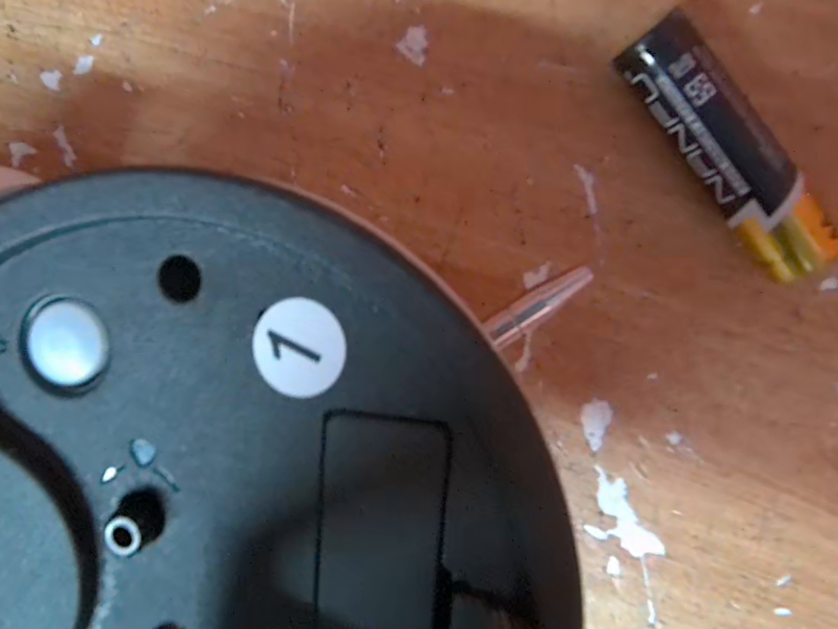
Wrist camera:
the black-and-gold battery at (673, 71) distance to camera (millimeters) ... 120
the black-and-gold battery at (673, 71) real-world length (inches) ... 1.9
